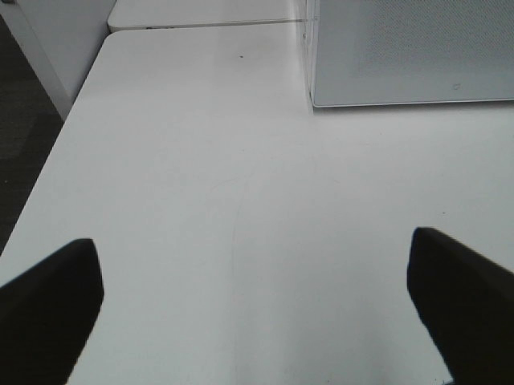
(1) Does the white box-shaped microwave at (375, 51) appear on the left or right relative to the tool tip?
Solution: Right
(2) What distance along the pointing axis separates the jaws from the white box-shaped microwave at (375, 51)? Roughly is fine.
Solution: 37 centimetres
